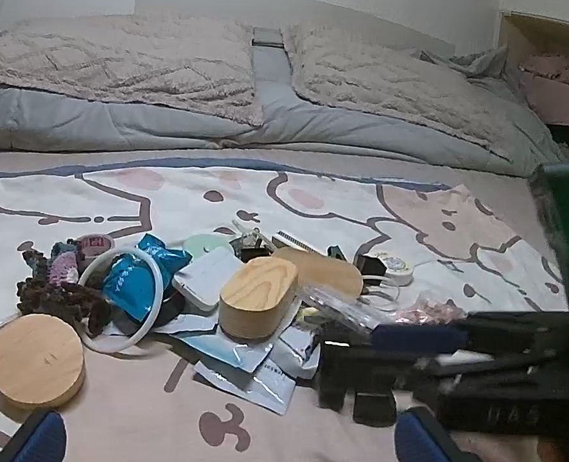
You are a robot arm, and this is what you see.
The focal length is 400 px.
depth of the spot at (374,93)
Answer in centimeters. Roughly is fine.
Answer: 95 centimeters
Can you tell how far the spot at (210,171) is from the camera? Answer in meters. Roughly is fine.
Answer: 0.53 meters
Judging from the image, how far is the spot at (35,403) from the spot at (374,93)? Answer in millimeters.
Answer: 973 millimeters
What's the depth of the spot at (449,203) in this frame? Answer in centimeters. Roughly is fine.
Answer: 67 centimeters
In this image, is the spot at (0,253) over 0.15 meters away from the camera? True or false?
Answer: true
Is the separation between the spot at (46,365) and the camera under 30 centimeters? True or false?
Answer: true
